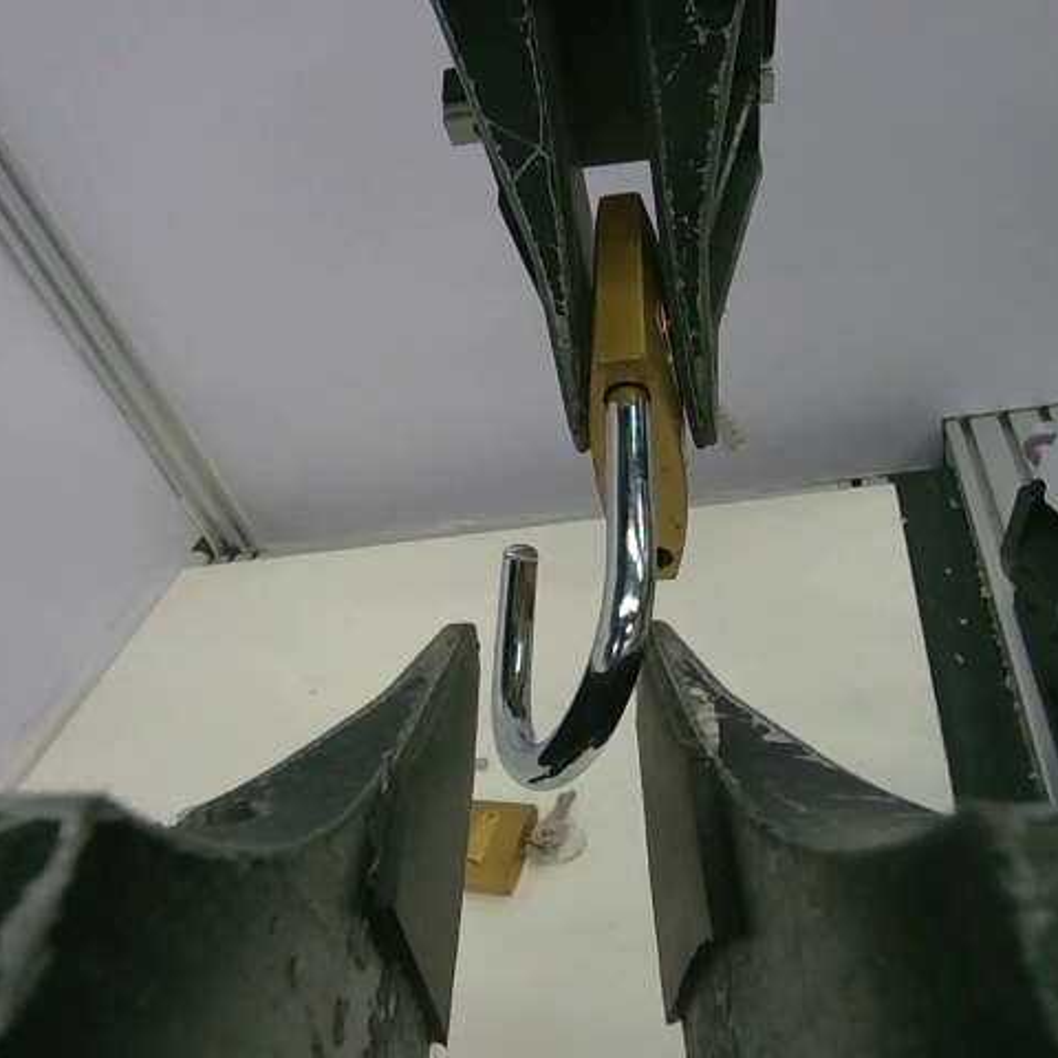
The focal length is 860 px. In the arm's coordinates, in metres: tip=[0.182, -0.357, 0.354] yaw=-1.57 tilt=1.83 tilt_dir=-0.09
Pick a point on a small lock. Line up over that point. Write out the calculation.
Small lock: pixel (497, 849)
Going straight down, the gripper lands: below the picture
Gap right in the picture ≈ -0.142 m
Gap up in the picture ≈ 0.194 m
Picture right, in the arm's axes = (cos(yaw), sin(yaw)) = (cos(-1.57), sin(-1.57)) = (0.001, -1.000)
Picture up, in the arm's axes = (-sin(yaw), cos(yaw)) = (1.000, 0.001)
Move = gap right × picture right + gap up × picture up = -0.142 × (0.001, -1.000) + 0.194 × (1.000, 0.001) = (0.194, 0.142) m
Target = tip + move = (0.182, -0.357) + (0.194, 0.142) = (0.376, -0.215) m
Distance to move = √(0.194² + 0.142²) = 0.240 m
Lined up to begin with (within 0.02 m)? 0.240 ≥ 0.02, so no
